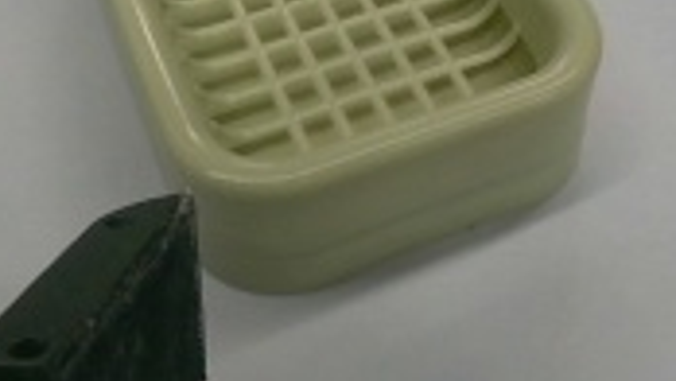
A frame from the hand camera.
Prompt: Tell me if the spot at pixel (x=176, y=246) is farther away than the spot at pixel (x=106, y=99).
Response: Nope.

Prompt: Depth of the spot at pixel (x=538, y=122) from the viewer?
Response: 6.0 inches.

Prompt: Depth to the spot at pixel (x=518, y=266), please.
Response: 6.5 inches.

